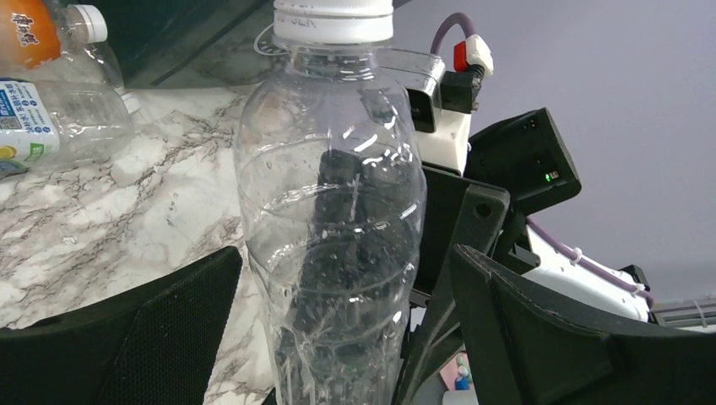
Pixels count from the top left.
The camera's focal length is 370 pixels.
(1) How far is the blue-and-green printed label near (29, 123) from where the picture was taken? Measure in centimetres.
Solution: About 28.1 centimetres.
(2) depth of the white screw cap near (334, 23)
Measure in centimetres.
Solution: About 9.5 centimetres.
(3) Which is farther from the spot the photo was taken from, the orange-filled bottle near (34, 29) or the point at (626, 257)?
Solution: The point at (626, 257).
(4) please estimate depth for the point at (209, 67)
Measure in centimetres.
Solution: About 44.1 centimetres.
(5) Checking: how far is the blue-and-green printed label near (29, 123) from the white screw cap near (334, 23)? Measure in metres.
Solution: About 0.312 metres.
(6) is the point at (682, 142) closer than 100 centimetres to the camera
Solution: Yep.
